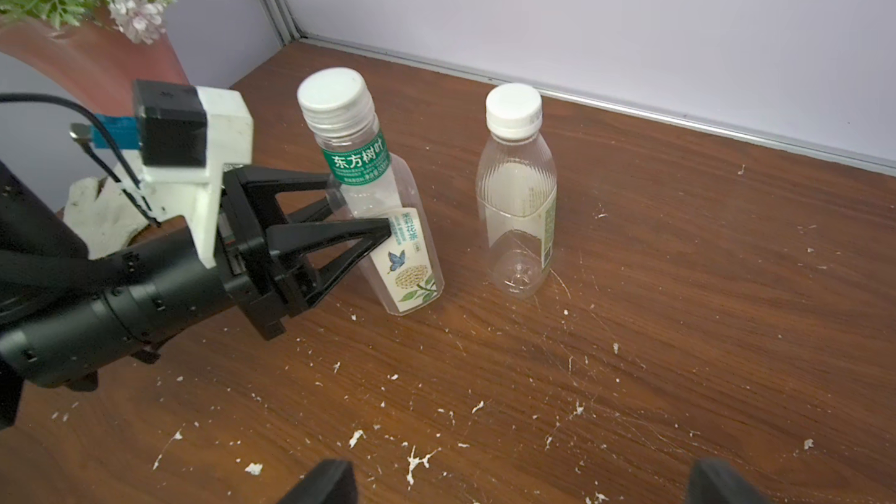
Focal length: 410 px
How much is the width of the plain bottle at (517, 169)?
The plain bottle at (517, 169): about 2.7 inches.
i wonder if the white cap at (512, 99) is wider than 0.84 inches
Yes
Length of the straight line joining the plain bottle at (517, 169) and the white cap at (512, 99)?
Just about 1.9 inches.
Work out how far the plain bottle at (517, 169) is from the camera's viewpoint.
Its depth is about 12.6 inches.
